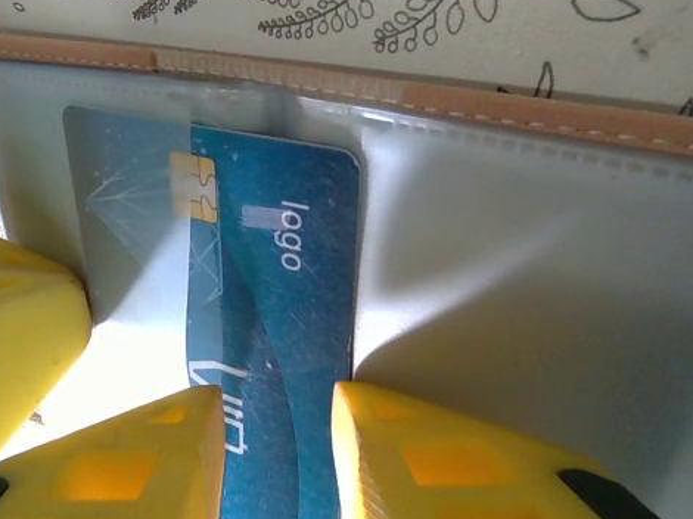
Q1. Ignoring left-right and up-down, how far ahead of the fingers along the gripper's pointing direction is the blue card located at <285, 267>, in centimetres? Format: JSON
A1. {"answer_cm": 0.9}

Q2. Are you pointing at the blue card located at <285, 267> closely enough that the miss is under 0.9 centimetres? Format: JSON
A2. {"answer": false}

